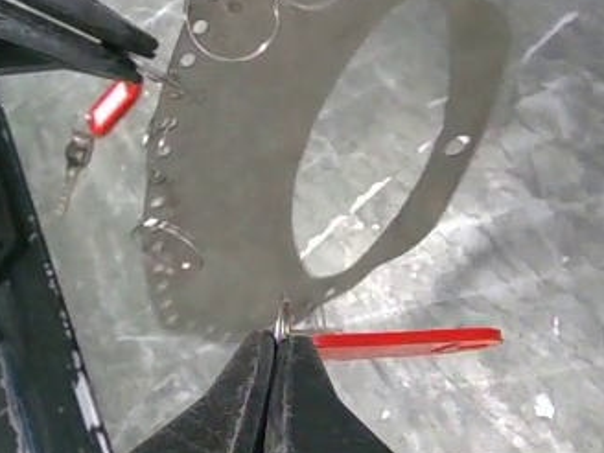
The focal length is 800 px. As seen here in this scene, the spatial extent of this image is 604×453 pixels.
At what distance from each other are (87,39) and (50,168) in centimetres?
34.5

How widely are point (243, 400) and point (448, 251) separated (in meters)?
0.227

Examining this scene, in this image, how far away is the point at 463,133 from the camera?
32.6 centimetres

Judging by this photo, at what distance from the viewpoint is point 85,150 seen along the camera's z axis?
48.8 cm

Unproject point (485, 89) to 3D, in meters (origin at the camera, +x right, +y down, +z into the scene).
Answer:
(0.074, -0.055, 0.323)

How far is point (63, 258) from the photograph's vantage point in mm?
487

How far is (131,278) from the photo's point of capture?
0.446m

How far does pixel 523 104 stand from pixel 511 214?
44 mm

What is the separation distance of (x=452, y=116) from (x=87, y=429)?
0.884 feet

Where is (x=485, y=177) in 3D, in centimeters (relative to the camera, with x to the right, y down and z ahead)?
(7.3, -1.9, 31.7)

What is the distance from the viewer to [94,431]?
44.3 cm

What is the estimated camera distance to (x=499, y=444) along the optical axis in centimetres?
29.5

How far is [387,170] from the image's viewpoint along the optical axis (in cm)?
34.6

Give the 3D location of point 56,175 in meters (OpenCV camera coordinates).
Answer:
(-0.155, -0.032, 0.507)

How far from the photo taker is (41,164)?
0.519 m

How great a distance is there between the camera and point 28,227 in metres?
0.515

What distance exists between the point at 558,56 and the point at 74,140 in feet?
1.008
